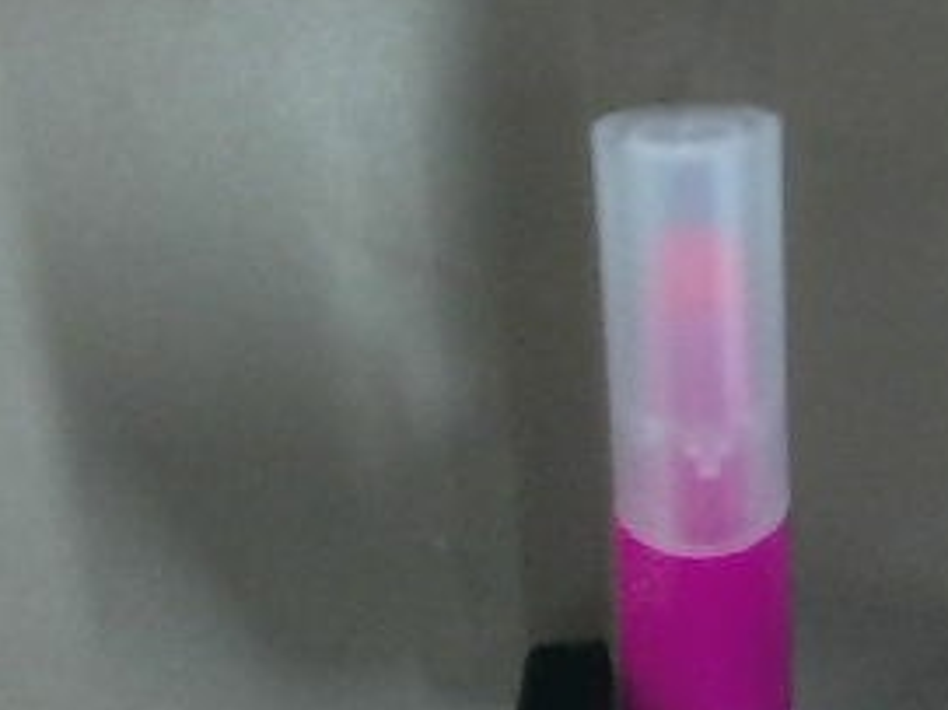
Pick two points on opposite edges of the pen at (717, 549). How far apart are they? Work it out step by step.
True size ≈ 1.5 cm
Edges: (619, 552), (790, 547)
Size in the image = √((790 − 619)² + (552 − 547)²) = 171 px
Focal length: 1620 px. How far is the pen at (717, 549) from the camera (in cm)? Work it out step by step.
Depth = focal length × true size / size in the image = 1620 × 1.5 / 171 = 14.2 cm
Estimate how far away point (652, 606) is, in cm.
14.3
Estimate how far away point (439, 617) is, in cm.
15.2
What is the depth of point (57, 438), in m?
0.15
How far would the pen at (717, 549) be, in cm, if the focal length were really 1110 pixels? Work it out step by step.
Depth = focal length × true size / size in the image = 1110 × 1.5 / 171 = 9.7 cm
